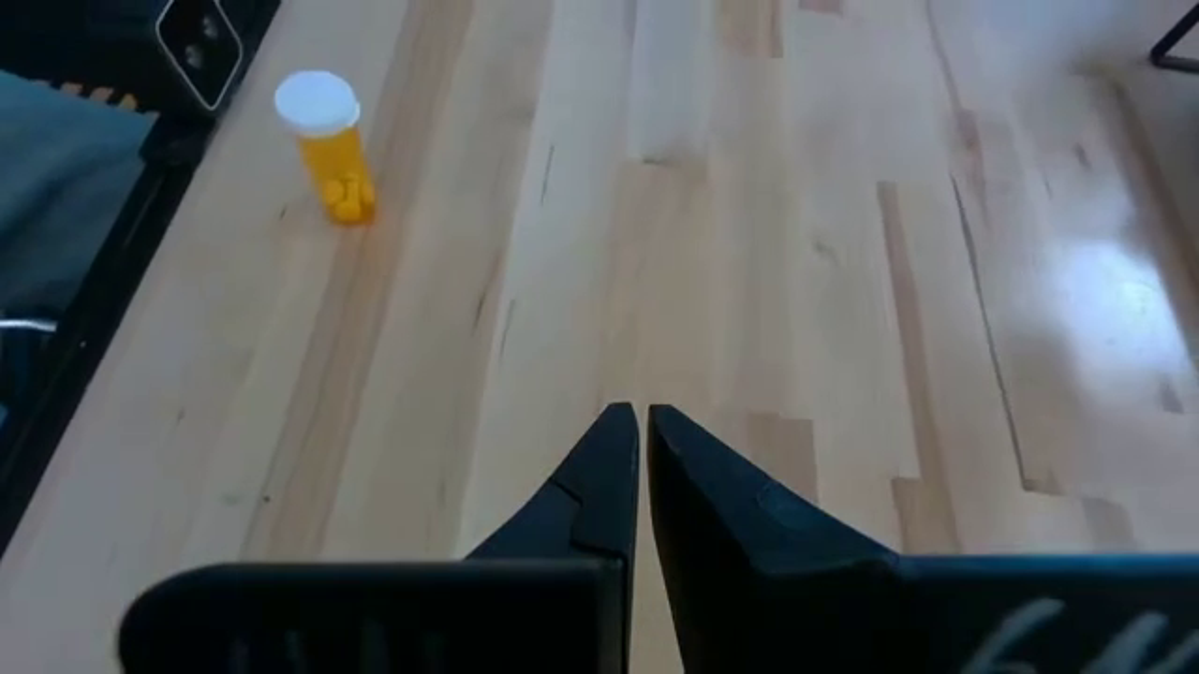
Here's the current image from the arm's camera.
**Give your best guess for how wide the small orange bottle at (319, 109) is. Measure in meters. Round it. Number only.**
0.02

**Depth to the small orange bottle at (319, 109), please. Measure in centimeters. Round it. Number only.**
21

